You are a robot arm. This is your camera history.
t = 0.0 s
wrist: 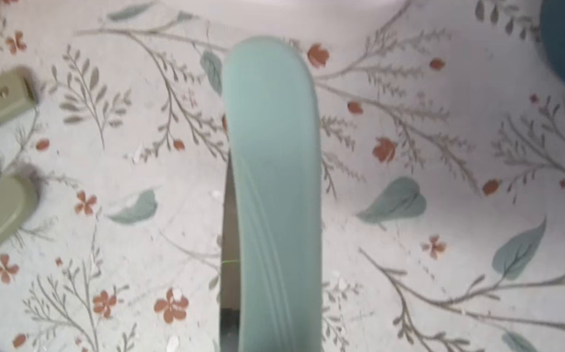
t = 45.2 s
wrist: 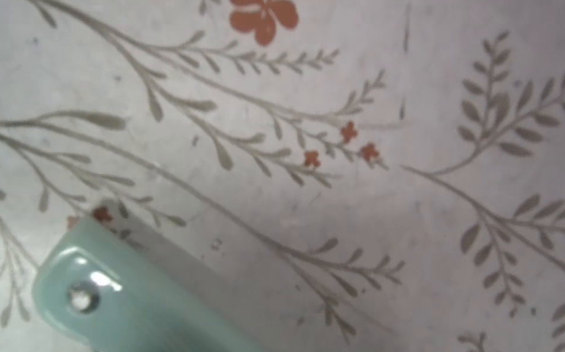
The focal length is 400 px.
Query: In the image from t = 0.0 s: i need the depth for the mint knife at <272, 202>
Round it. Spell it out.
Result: Nine centimetres
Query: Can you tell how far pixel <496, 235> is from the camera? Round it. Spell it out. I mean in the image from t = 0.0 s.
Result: Twenty centimetres
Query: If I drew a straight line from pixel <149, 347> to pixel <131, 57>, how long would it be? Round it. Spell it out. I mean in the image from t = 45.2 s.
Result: Six centimetres
